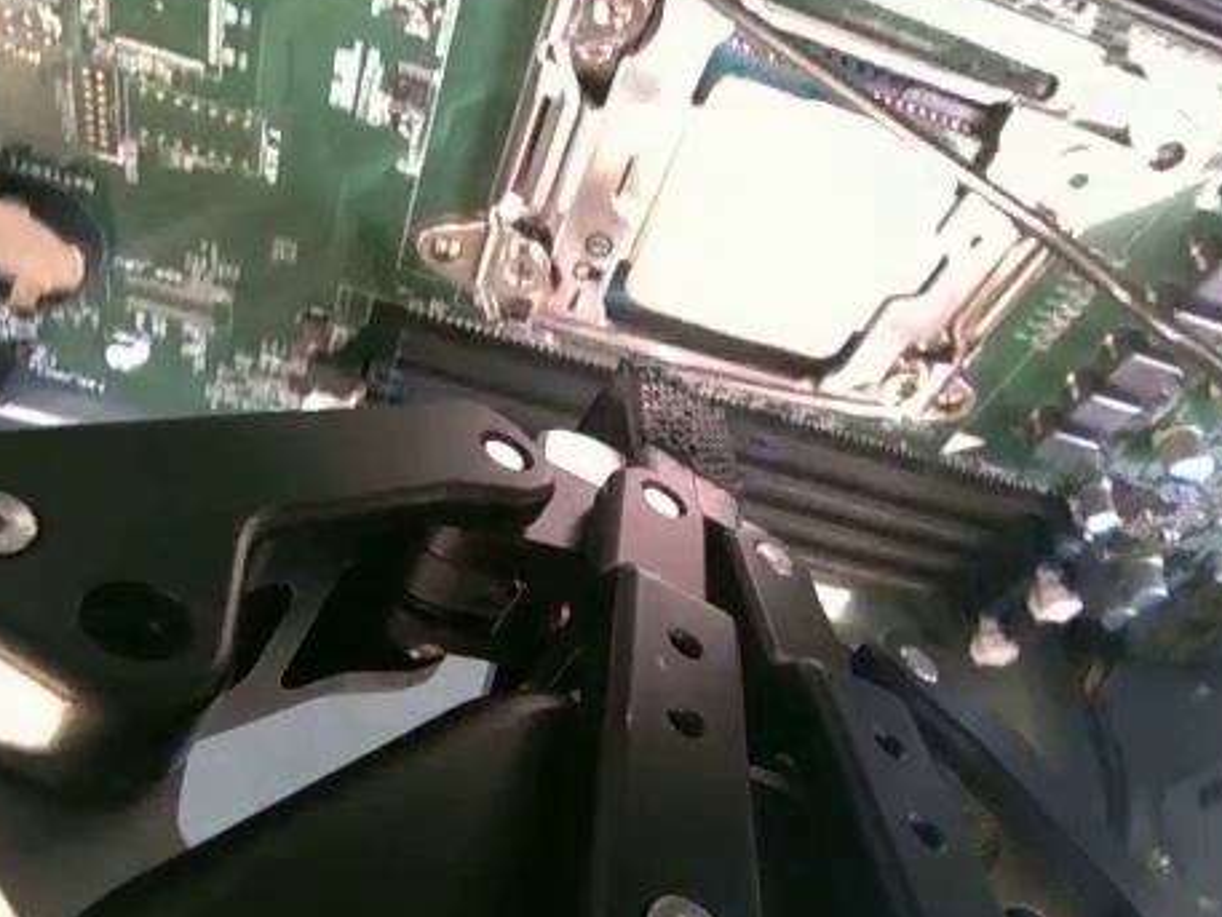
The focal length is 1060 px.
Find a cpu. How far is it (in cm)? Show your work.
Location: (792, 220)
Edges: (664, 181), (926, 273)
Span in the image = sqrt((926 - 664)^2 + (273 - 181)^2) = 278 px
Real span: about 4.3 cm
Depth = focal length * real span / span in the image = 1060 * 4.3 / 278 = 16.4 cm
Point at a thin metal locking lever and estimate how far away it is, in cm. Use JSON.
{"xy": [1054, 239], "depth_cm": 15.6}
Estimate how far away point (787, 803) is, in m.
0.089
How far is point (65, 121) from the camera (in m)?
0.159
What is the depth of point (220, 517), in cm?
8.1
